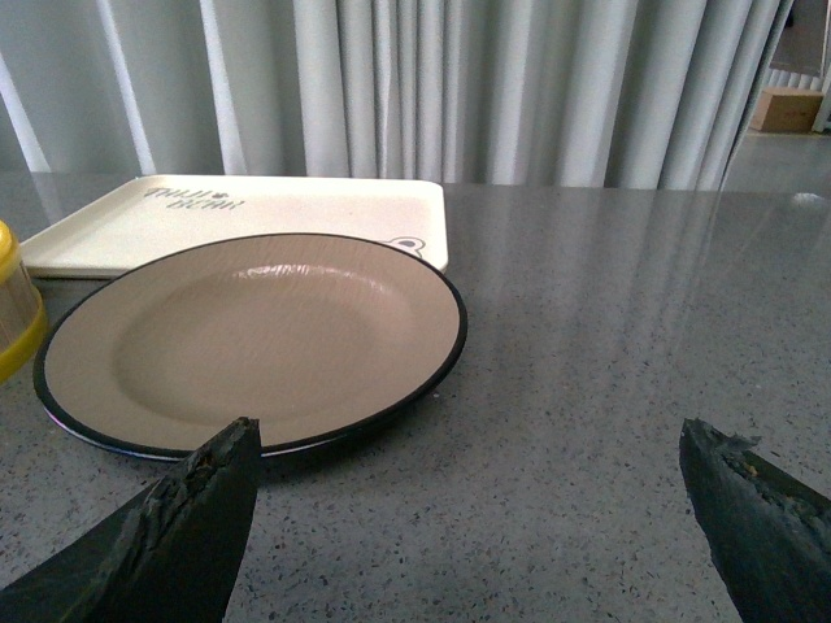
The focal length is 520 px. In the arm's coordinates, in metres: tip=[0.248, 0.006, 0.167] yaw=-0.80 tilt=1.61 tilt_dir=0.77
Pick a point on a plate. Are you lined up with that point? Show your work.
Plate: pixel (309, 334)
Going straight down, the gripper lands: below the image
Gap right in the image: about -0.075 m
Gap up in the image: about 0.200 m
Image right, in the arm's axes = (cos(yaw), sin(yaw)) = (cos(-0.80), sin(-0.80)) = (0.697, -0.717)
Image up, in the arm's axes = (-sin(yaw), cos(yaw)) = (0.717, 0.697)
Move = gap right * image right + gap up * image up = -0.075 * (0.697, -0.717) + 0.200 * (0.717, 0.697) = (0.091, 0.193) m
Goal = tip + move = (0.248, 0.006) + (0.091, 0.193) = (0.339, 0.199) m
Length of the move = sqrt(0.091^2 + 0.193^2) = 0.213 m
Lined up (within 0.02 m)? 0.213 >= 0.02, so no
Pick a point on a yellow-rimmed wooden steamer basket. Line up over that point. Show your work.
Yellow-rimmed wooden steamer basket: pixel (21, 304)
Going straight down, the gripper lands: below the image
Gap right in the image: about -0.263 m
Gap up in the image: about 0.217 m
Image right, in the arm's axes = (cos(yaw), sin(yaw)) = (cos(-0.80), sin(-0.80)) = (0.697, -0.717)
Image up, in the arm's axes = (-sin(yaw), cos(yaw)) = (0.717, 0.697)
Move = gap right * image right + gap up * image up = -0.263 * (0.697, -0.717) + 0.217 * (0.717, 0.697) = (-0.028, 0.340) m
Goal = tip + move = (0.248, 0.006) + (-0.028, 0.340) = (0.220, 0.346) m
Length of the move = sqrt((-0.028)^2 + 0.340^2) = 0.341 m
Lined up already (within 0.02 m)? 0.341 >= 0.02, so no
